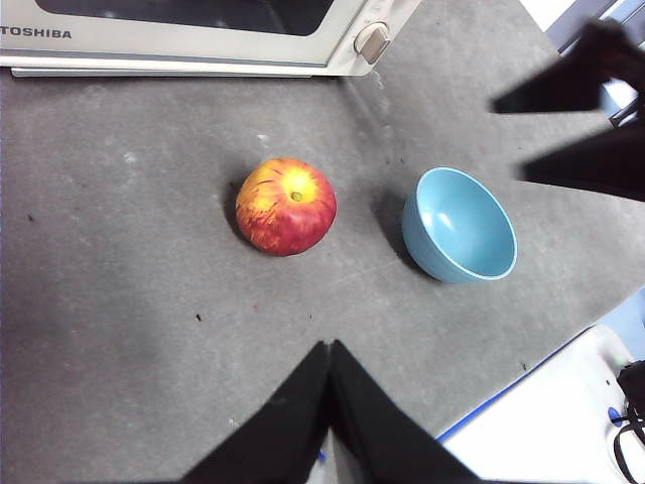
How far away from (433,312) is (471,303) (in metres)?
0.055

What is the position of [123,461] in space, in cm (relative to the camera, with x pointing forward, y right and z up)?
(26.0, -11.7, -12.4)

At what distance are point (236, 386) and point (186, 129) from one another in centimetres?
22.1

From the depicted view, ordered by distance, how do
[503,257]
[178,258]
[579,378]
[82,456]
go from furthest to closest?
[579,378] → [503,257] → [178,258] → [82,456]

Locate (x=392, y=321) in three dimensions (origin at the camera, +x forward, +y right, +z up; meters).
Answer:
(0.404, 0.055, -0.069)

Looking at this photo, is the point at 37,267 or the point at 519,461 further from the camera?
the point at 519,461

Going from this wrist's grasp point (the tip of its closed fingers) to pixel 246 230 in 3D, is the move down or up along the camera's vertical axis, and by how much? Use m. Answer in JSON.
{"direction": "up", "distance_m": 0.039}

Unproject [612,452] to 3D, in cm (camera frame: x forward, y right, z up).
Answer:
(46.0, 28.3, -21.1)

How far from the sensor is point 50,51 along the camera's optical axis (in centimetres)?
31.9

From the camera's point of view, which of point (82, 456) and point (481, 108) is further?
point (481, 108)

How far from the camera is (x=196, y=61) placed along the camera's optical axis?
0.387m

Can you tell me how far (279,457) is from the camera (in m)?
0.072

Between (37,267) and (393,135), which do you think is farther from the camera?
(393,135)

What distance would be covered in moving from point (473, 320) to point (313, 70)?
0.299m

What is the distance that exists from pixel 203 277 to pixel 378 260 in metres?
0.169

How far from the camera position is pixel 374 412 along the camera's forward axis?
0.269ft

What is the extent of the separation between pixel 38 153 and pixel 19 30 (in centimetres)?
7.9

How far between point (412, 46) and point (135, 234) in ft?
1.680

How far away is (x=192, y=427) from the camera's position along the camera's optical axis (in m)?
0.286

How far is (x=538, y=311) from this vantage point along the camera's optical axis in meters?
0.512

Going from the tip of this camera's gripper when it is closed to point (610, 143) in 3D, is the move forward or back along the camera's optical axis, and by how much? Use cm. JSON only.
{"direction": "forward", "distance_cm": 8.0}

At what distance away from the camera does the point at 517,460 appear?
39.8 cm

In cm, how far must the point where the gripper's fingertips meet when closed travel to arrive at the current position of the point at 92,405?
20.9

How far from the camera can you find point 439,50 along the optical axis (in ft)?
2.312

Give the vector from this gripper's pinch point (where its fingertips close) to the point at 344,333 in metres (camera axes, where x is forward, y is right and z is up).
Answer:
(0.249, 0.010, -0.044)

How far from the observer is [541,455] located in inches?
16.31

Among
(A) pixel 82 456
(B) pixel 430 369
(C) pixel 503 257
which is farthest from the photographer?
(C) pixel 503 257
